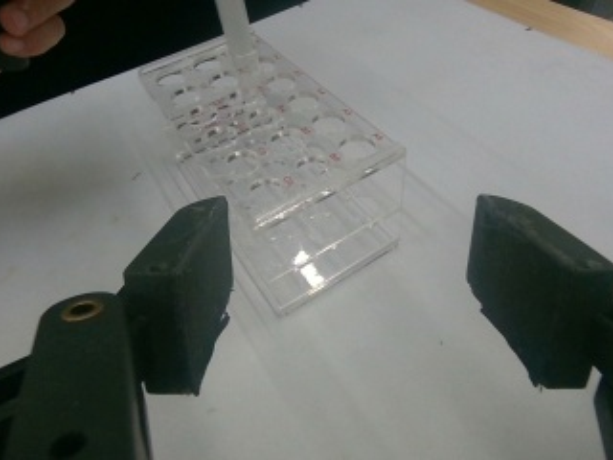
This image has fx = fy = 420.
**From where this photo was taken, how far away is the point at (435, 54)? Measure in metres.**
0.361 metres

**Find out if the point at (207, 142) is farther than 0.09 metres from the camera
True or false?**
True

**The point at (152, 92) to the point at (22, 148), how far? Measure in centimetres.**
16.7 centimetres

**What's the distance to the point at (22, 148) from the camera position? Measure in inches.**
13.2 inches

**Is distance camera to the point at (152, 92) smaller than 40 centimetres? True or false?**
True

